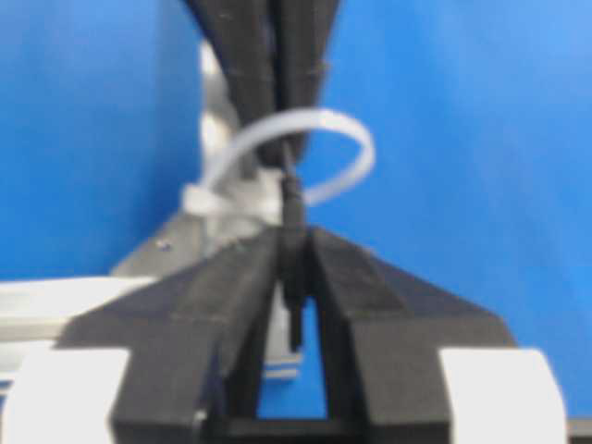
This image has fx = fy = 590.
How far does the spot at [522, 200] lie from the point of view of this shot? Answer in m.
0.229 m.
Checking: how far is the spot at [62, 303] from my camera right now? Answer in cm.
15.9 cm.
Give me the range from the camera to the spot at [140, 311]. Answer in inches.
3.1 in.
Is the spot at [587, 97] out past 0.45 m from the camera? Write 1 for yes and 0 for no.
0
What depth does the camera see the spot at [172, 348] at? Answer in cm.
7.0 cm.
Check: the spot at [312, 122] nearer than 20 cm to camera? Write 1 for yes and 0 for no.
1
